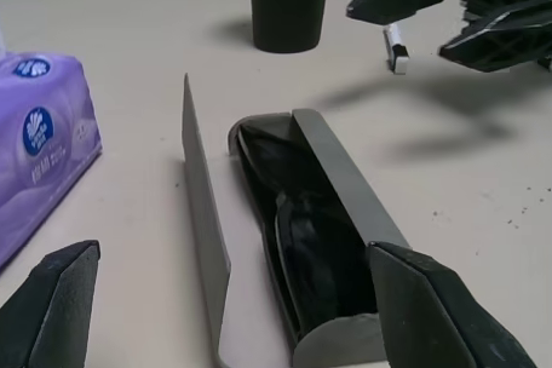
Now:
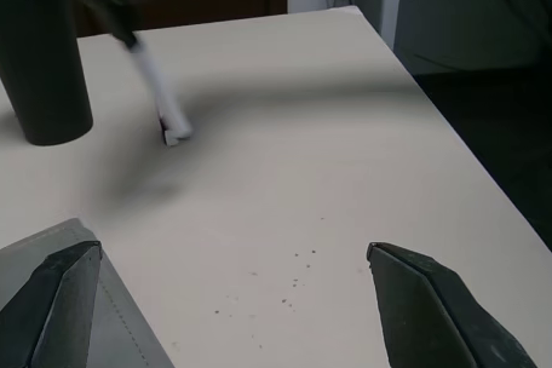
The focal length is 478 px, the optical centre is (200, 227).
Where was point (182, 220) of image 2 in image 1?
[397, 138]
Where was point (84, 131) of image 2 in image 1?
[308, 47]
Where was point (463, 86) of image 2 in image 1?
out of view
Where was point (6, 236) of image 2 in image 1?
[228, 116]
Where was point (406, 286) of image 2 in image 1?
on the gripper
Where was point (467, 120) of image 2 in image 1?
out of view
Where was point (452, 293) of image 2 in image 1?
on the gripper
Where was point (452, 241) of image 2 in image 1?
out of view
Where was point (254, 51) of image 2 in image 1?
hidden
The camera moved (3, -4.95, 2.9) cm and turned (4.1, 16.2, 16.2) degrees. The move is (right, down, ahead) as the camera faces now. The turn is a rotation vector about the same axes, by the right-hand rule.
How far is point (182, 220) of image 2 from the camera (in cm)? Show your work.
Same point in image 1: (397, 138)
Lens distortion: small
Without the rotation = (397, 138) rotated by (-4.1, -16.2, -16.2) degrees = (227, 148)
Shift in y = 148 - 220 = -72 px
Pixels from centre = 148 - 227 = -79 px
Depth = (focal length × move down - pixels from centre × move ahead) / shift = (478 × (-4.95) - (-79) × 2.9) / (-72) = (-2366.1 - (-229.1)) / (-72) = -2137 / (-72) = 29.7 cm
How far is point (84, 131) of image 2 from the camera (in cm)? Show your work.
Same point in image 1: (308, 47)
Lens distortion: small
Without the rotation = (308, 47) rotated by (-4.1, -16.2, -16.2) degrees = (124, 83)
Shift in y = 83 - 131 = -48 px
Pixels from centre = 83 - 227 = -144 px
Depth = (focal length × move down - pixels from centre × move ahead) / shift = (478 × (-4.95) - (-144) × 2.9) / (-48) = (-2366.1 - (-417.6)) / (-48) = -1948.5 / (-48) = 40.6 cm
